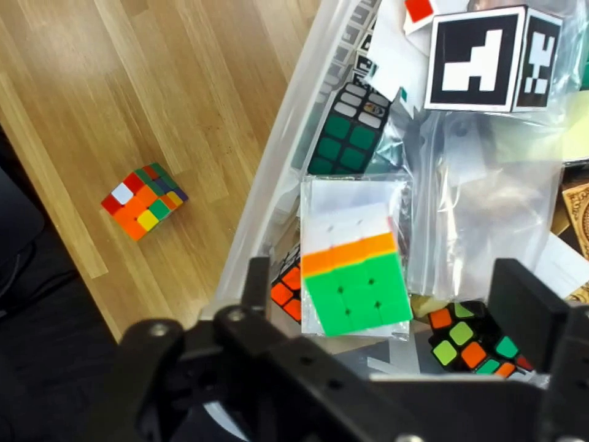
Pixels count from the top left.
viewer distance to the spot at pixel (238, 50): 17.9 in
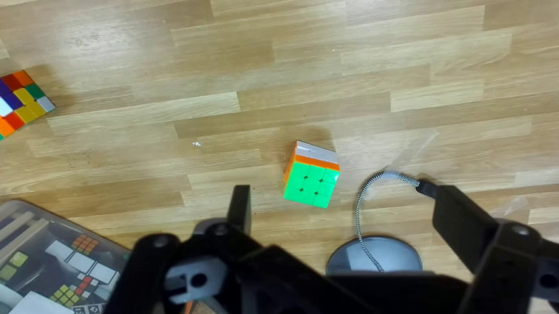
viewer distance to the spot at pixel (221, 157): 17.7 in
